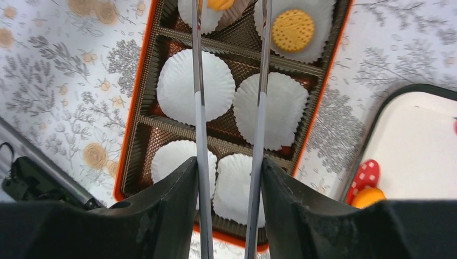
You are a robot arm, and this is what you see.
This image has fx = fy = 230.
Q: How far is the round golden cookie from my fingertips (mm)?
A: 192 millimeters
